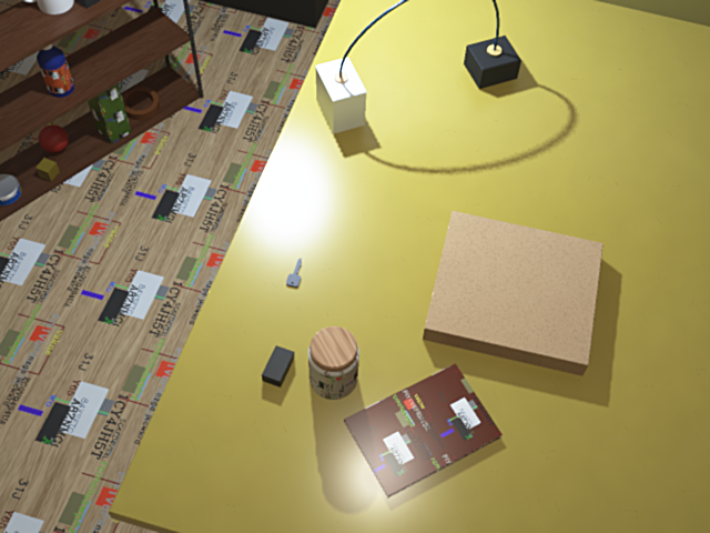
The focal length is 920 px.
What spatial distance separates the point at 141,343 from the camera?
2.257 m

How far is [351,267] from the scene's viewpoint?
1533 millimetres

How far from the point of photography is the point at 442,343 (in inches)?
57.33

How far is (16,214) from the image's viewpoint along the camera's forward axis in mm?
2455

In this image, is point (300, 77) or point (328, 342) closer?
point (328, 342)

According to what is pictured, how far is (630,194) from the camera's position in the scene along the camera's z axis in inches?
64.15

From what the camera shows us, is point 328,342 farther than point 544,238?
No

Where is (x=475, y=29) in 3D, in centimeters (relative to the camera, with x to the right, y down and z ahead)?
(24.3, -47.9, 184.7)

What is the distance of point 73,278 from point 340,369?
125.0 centimetres

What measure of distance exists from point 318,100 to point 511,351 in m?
0.614

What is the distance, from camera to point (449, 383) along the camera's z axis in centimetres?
140.9

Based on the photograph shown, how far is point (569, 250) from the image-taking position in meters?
1.515

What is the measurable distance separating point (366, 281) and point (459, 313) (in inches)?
6.74

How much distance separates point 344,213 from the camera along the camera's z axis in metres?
1.592

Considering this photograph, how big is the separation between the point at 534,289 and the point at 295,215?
1.398 feet

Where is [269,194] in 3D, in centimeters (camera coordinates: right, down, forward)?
(-15.0, -12.5, 161.0)

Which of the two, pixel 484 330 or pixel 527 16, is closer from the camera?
pixel 484 330
